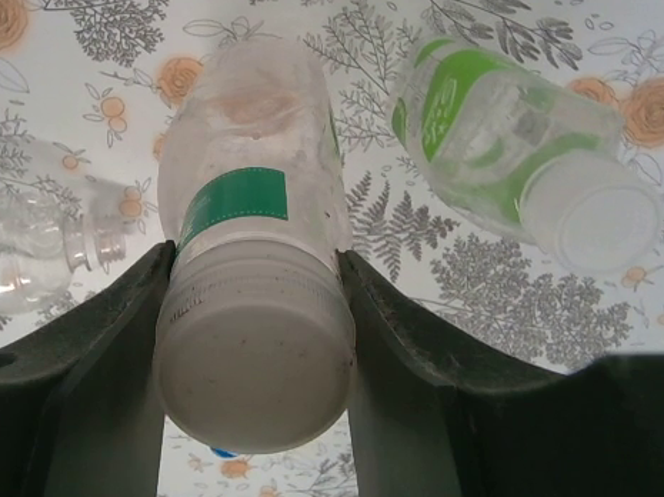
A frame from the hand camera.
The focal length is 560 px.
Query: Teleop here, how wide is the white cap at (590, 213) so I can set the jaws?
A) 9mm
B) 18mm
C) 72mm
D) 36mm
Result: D)
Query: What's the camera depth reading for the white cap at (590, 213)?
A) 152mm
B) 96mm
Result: A)
